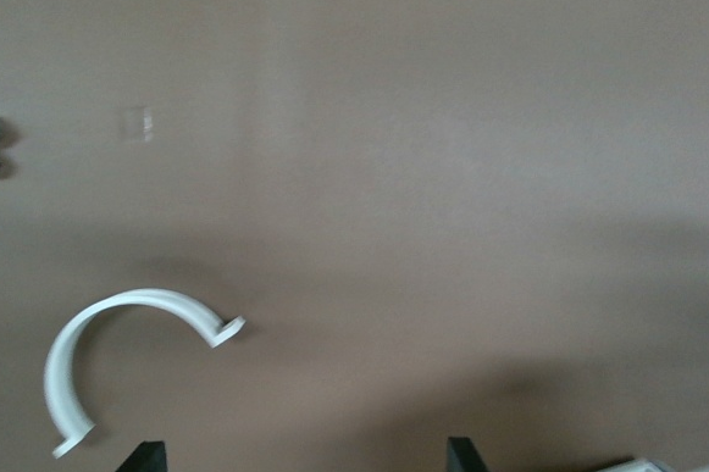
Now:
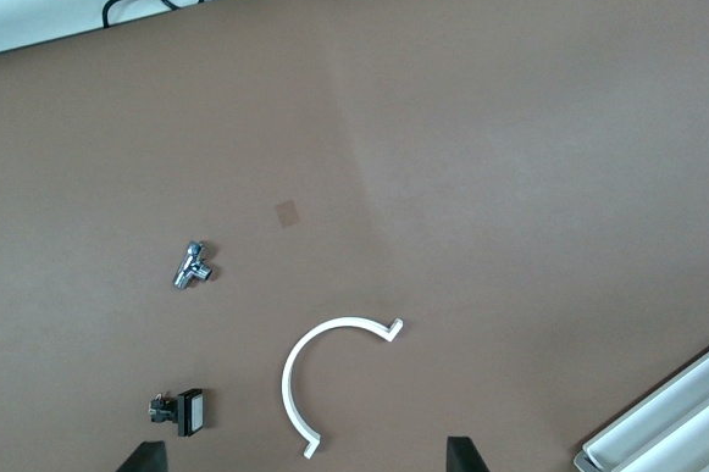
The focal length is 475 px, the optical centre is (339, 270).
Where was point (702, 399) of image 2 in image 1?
out of view
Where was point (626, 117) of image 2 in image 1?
[624, 167]
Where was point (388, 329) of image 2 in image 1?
[220, 329]
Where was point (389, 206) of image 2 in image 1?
[279, 167]
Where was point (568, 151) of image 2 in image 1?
[536, 183]
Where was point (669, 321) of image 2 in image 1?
[562, 428]
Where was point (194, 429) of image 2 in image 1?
out of view
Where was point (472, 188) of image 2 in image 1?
[398, 184]
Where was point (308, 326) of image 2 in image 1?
[114, 286]
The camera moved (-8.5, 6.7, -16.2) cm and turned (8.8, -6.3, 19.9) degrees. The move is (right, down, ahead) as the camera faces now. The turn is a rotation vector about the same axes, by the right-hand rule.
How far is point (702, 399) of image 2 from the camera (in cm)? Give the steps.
In image 1: out of view, so can't triangulate
Estimated depth ≈ 54.8 cm
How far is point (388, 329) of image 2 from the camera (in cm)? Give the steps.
In image 1: (220, 329)
Lens distortion: small
With the camera's turn undone = (220, 329) rotated by (-8.8, 6.3, -19.9) degrees = (310, 431)
Shift in y = 431 - 329 = 102 px
Pixels from centre = 431 - 270 = 161 px
Depth = (focal length × move down - pixels from centre × move ahead) / shift = (475 × 6.7 - 161 × (-16.2)) / 102 = (3182.5 - (-2608.2)) / 102 = 5790.7 / 102 = 56.8 cm
